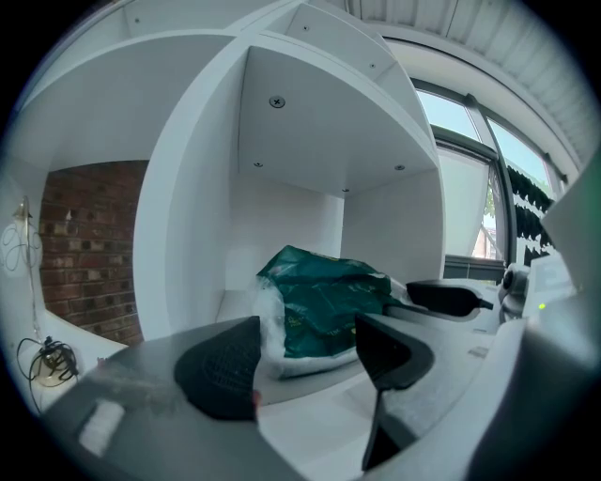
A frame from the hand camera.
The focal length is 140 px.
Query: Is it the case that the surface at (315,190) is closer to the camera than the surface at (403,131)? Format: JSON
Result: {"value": false}
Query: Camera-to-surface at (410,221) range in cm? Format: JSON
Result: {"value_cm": 18.6}
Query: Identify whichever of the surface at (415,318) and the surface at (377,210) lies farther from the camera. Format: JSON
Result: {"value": "surface at (377,210)"}
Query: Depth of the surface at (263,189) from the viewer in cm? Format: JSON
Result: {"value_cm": 27.9}
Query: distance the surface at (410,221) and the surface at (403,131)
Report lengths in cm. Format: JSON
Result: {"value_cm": 12.9}
